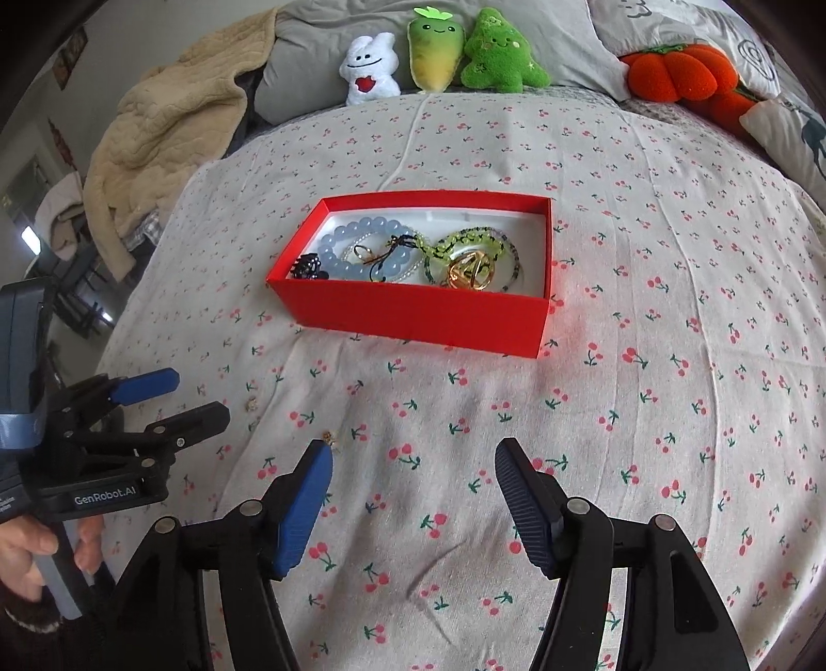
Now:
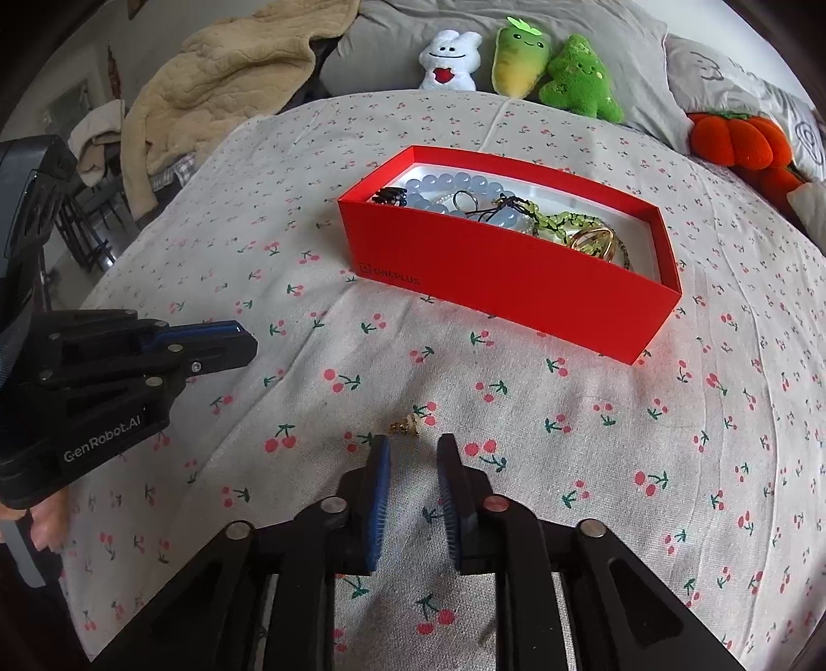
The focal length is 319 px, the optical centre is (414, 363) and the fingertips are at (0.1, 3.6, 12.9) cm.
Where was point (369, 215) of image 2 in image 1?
[291, 288]
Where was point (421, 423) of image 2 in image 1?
[357, 441]
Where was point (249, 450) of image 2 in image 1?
[248, 480]
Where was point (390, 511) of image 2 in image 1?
[343, 507]
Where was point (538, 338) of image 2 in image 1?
[444, 354]
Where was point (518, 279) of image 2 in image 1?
[411, 315]
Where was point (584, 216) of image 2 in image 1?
[476, 228]
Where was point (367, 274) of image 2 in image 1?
[308, 325]
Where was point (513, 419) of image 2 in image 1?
[423, 427]
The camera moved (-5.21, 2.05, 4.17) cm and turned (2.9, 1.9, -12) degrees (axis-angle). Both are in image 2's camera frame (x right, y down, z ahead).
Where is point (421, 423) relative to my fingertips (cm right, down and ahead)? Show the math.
Match in image 1: (357, 441)
Lens distortion: small
With the camera's turn undone = (357, 441) rotated by (-2.9, -1.9, 12) degrees = (328, 444)
Shift in x = 328 - 421 = -93 px
Pixels from centre = 328 - 414 = -86 px
Depth = (focal length * move right - pixels from centre * move ahead) / shift = (319 * (-5.21) - (-86) * 4.17) / (-93) = (-1661.99 - (-358.62)) / (-93) = -1303.37 / (-93) = 14.0 cm
Right of the camera = (x - centre x) * depth / focal length = (421 - 414) * 14.0 / 319 = 0.3 cm
Down from the camera = (y - centre y) * depth / focal length = (423 - 363) * 14.0 / 319 = 2.6 cm
From the fingertips = (right, down, depth) - fingertips = (0.3, 2.6, 14.0) - (0.1, 3.6, 12.9) = (0.2, -1.0, 1.1) cm
Would closing now pinch that exact spot? maybe
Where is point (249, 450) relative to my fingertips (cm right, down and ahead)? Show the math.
Match in image 1: (248, 480)
Lens distortion: too large to triangulate
Depth by eye: about 12.7 cm
Right of the camera: about -7.5 cm
Down from the camera: about 4.0 cm
From the fingertips = (right, down, depth) - fingertips = (-7.5, 4.0, 12.7) - (0.1, 3.6, 12.9) = (-7.6, 0.4, -0.2) cm
Would closing now pinch that exact spot? no
